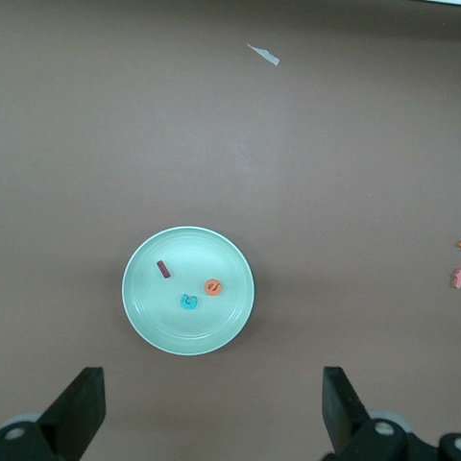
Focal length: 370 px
**How far away does the green plate near (198, 254) sit from the point where this was shot? No need to be exact.**
58 cm

**Does the green plate near (198, 254) lie on the left-hand or right-hand side of the gripper?**
left

